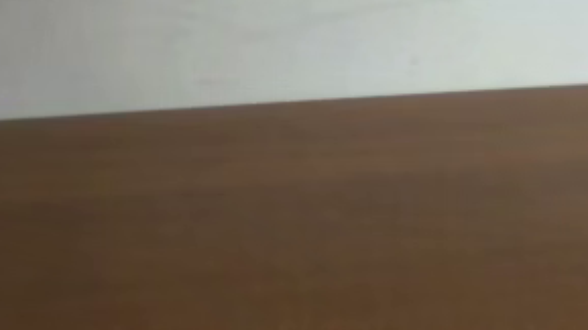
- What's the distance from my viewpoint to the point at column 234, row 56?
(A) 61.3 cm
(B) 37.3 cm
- (A)
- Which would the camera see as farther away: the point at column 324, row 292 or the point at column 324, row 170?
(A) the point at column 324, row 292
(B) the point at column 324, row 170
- (B)
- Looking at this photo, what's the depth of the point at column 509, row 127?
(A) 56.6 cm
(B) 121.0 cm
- (A)
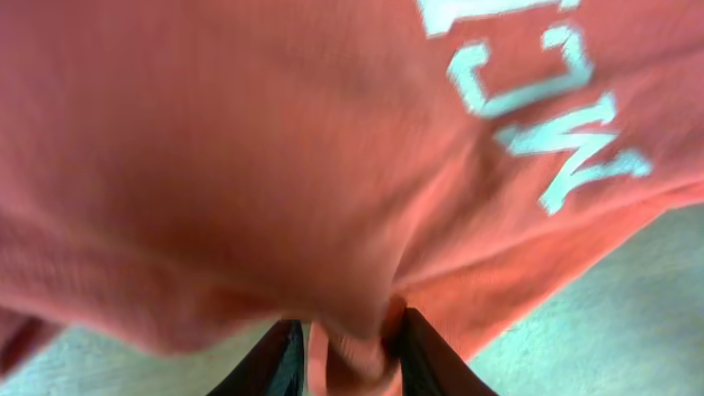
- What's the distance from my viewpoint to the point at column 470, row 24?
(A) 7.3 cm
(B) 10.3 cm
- (B)
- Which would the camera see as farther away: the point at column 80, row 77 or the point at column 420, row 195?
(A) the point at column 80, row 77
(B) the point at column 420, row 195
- (B)
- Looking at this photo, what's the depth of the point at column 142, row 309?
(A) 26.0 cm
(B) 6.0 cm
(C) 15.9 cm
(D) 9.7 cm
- (D)
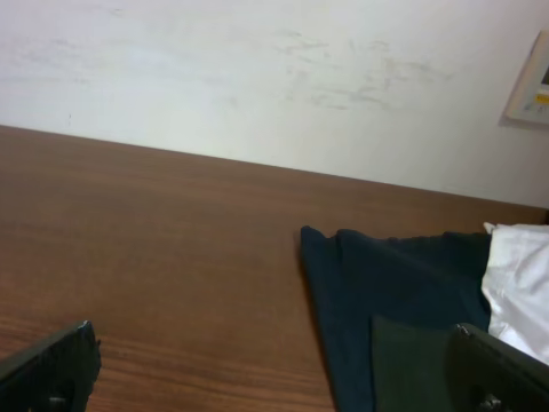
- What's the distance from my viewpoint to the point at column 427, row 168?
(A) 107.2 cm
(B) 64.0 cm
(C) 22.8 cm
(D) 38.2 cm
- (B)
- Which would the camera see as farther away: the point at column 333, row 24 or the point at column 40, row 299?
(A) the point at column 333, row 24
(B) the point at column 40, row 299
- (A)
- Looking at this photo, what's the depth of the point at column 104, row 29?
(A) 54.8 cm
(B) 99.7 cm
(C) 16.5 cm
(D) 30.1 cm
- (A)
